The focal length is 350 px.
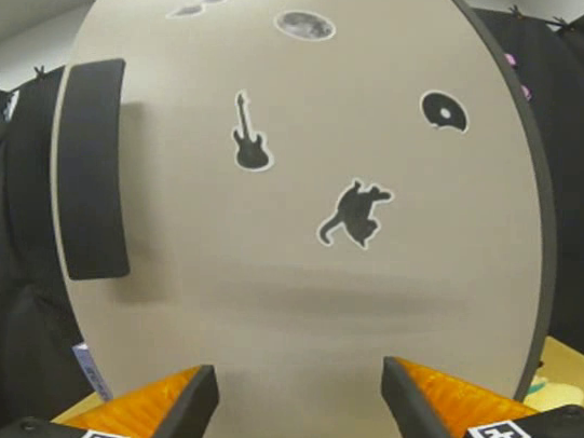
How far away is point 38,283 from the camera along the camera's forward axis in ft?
3.087

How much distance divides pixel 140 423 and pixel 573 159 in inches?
48.08

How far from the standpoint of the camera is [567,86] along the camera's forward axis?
2.721ft

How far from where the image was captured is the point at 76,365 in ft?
3.009

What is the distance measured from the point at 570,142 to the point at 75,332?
5.653 feet

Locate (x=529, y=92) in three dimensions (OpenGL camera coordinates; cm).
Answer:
(73.7, 47.9, -86.0)

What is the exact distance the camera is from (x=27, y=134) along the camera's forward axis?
1032mm

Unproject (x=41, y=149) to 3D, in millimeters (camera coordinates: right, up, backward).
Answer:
(-887, 309, -1010)

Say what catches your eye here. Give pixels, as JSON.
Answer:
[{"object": "cabinet door", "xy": [298, 300]}]

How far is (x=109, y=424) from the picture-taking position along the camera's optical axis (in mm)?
88

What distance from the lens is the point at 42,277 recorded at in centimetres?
94.2

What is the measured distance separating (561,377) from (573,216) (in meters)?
0.583

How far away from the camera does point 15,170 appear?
1.006 metres

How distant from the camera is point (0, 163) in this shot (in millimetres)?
1001
